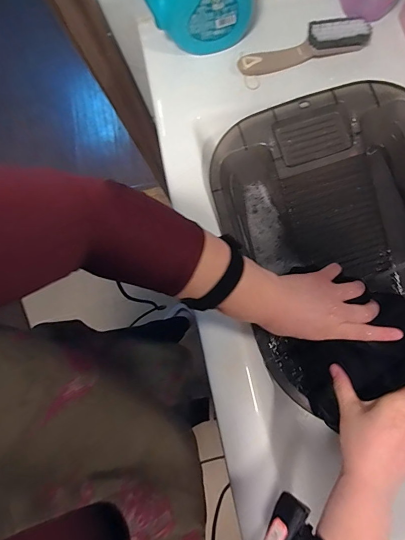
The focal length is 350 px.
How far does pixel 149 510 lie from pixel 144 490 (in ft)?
0.035

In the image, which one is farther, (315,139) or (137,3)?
(137,3)

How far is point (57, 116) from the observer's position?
1.590 m

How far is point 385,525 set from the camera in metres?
0.299

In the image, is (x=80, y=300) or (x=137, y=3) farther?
(x=80, y=300)

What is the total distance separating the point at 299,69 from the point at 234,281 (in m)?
0.403

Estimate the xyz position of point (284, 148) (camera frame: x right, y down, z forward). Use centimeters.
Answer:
(12.5, -18.1, 49.2)

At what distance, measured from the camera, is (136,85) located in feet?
2.215

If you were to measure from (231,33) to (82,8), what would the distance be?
0.748 ft

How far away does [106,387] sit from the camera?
237mm

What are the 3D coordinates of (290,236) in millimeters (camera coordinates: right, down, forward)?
(143, -53, 529)

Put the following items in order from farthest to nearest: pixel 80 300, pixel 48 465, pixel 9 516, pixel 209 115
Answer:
pixel 80 300
pixel 209 115
pixel 48 465
pixel 9 516

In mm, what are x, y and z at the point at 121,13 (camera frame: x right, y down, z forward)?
(-127, -418, 567)

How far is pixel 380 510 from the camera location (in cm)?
30.2

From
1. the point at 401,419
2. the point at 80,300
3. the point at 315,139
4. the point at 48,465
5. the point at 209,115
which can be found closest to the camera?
the point at 48,465

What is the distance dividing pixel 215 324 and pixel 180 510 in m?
0.245

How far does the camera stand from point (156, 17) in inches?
19.61

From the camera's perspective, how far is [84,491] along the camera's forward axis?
0.697 ft

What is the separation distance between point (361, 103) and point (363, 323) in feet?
1.037

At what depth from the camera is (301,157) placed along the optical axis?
491 millimetres

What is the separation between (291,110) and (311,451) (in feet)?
1.624

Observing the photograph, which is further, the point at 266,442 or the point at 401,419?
the point at 266,442

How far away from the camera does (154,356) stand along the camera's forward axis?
42.5 centimetres
